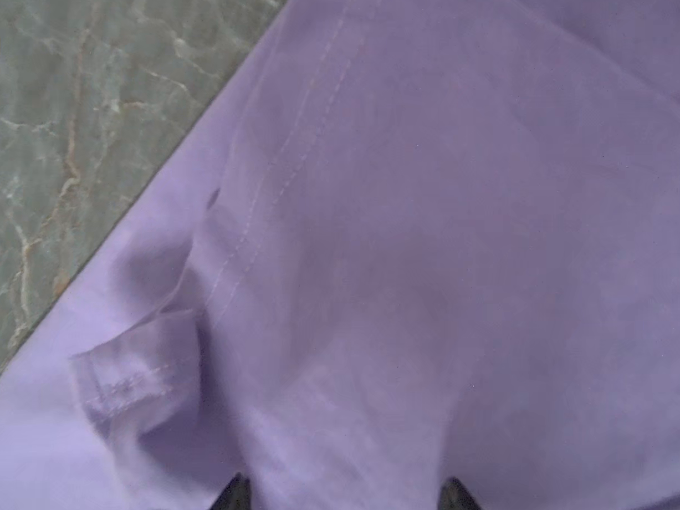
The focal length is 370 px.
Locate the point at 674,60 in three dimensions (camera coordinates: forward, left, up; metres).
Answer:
(0.079, -0.069, 0.037)

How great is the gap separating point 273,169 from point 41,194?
0.117 m

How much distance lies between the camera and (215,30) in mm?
122

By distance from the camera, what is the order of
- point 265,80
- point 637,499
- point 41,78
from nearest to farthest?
point 637,499 → point 265,80 → point 41,78

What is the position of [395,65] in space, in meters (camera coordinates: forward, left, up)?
(0.101, -0.015, 0.046)

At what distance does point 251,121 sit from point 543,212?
86 millimetres

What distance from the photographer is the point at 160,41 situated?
131 mm

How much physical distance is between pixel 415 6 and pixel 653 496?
126mm

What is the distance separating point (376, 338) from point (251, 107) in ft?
0.250

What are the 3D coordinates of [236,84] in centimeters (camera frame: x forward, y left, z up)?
(12.1, 3.2, 4.9)

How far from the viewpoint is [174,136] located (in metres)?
0.133

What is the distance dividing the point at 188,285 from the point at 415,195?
0.084 metres

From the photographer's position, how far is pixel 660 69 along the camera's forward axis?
0.262 feet

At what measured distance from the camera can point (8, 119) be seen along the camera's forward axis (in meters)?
0.167

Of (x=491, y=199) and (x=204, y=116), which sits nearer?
(x=491, y=199)

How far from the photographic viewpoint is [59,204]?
0.526ft

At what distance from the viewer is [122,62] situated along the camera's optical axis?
138 mm

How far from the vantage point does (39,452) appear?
18.2 cm

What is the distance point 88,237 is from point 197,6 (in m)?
0.094

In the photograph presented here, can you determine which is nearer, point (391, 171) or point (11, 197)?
point (391, 171)

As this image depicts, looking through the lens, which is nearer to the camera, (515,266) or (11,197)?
(515,266)

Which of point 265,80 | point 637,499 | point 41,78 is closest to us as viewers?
point 637,499

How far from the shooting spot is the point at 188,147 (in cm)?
13.0
